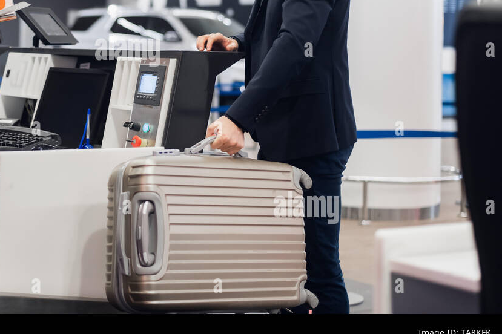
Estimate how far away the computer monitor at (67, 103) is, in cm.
287.9
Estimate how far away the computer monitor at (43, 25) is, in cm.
321.9
